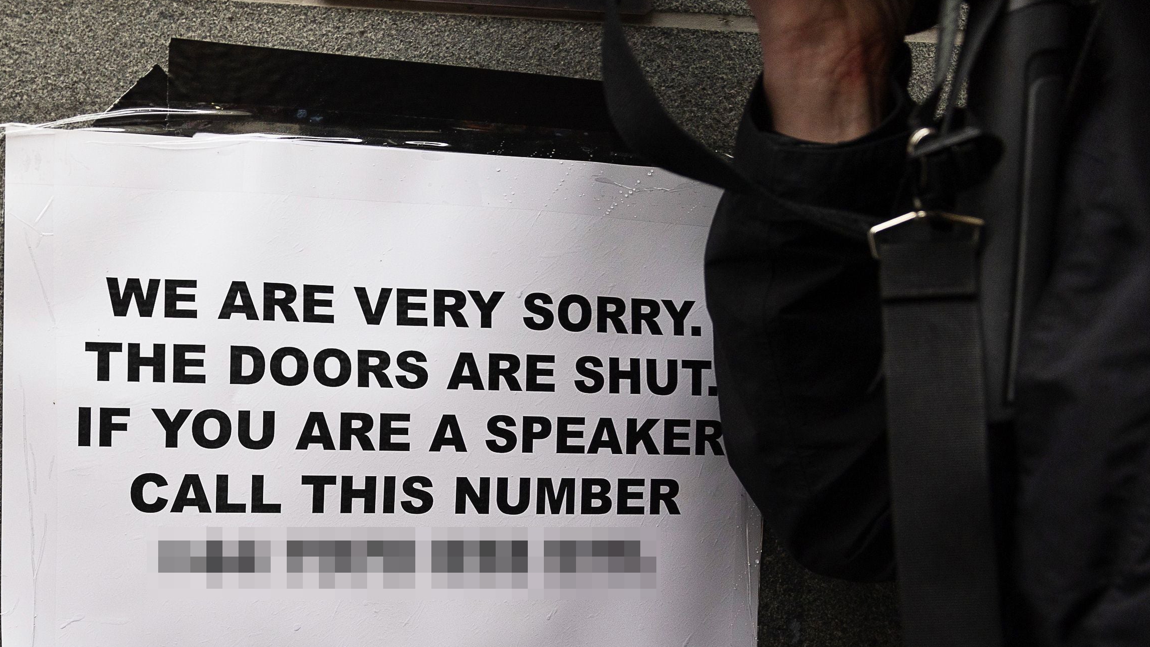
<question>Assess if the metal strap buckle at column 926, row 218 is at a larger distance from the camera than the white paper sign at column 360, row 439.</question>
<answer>no</answer>
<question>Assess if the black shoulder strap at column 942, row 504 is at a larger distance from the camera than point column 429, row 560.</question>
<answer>no</answer>
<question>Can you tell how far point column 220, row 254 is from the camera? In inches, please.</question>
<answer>approx. 25.7 in</answer>
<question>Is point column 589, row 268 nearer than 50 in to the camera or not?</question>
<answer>yes</answer>
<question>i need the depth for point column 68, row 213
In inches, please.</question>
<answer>approx. 25.2 in</answer>
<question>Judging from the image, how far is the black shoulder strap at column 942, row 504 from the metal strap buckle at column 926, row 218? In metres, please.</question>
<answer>approx. 0.123 m</answer>
